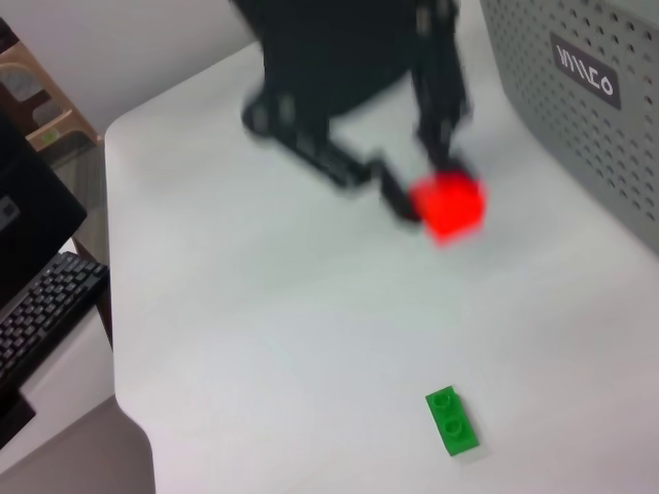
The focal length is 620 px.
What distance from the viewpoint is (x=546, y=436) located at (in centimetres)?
29.7

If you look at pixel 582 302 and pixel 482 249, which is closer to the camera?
pixel 582 302

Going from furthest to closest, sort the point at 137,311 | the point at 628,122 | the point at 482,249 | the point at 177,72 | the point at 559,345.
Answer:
the point at 177,72 → the point at 137,311 → the point at 482,249 → the point at 559,345 → the point at 628,122

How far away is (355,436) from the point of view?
336 millimetres

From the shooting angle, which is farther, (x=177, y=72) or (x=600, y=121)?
(x=177, y=72)

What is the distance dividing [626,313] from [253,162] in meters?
0.33

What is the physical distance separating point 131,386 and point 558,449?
27.6 centimetres

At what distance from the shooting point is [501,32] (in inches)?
14.74

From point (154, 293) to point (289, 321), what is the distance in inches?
5.11

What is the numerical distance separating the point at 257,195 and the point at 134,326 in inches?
5.50

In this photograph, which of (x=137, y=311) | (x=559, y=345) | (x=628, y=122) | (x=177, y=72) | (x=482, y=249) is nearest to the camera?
(x=628, y=122)

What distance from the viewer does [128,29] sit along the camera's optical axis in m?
0.67

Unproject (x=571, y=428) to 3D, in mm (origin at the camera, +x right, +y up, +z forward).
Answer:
(111, -83, 295)

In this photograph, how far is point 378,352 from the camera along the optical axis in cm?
36.5

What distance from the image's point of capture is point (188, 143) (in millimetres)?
599

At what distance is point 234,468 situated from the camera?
352 mm

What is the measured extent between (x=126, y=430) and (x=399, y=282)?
41.8cm

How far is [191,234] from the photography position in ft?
1.67

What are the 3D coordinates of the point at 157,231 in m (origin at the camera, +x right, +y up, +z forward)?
(-0.151, 0.017, 0.528)

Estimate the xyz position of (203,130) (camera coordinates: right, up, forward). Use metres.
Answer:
(-0.128, 0.117, 0.605)

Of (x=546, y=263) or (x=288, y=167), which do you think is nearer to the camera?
(x=546, y=263)

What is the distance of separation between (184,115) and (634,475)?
51.8 centimetres

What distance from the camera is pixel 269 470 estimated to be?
0.34m
